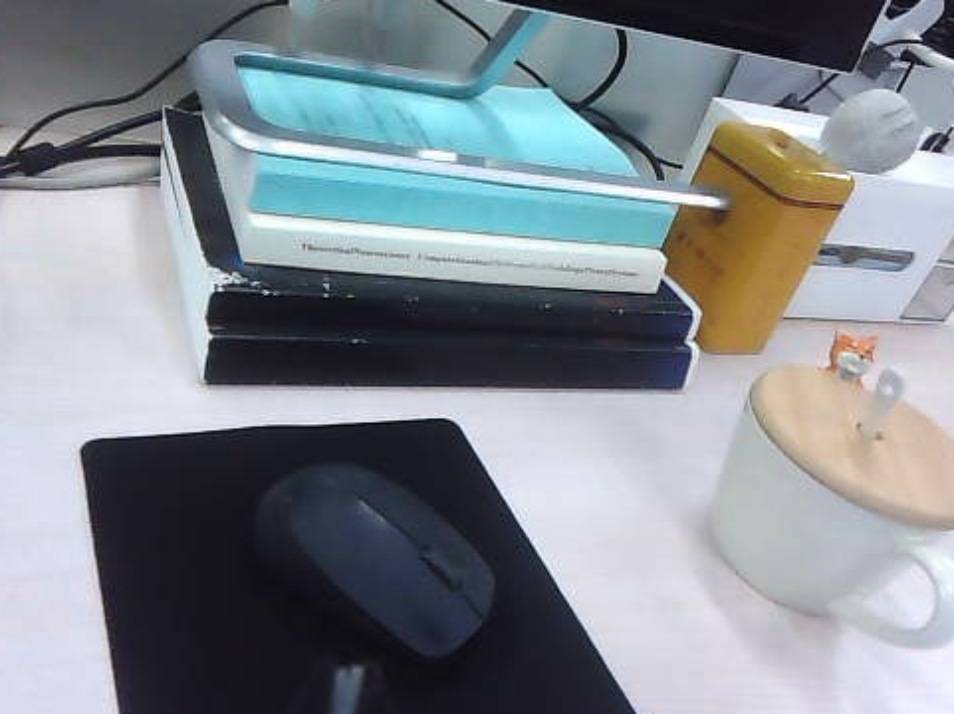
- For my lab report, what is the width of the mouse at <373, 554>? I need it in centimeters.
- My estimate is 5 centimeters.
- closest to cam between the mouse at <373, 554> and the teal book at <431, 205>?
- Looks like the mouse.
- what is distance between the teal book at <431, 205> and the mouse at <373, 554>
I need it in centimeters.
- That's roughly 21 centimeters.
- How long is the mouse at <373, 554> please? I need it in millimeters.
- Around 94 millimeters long.
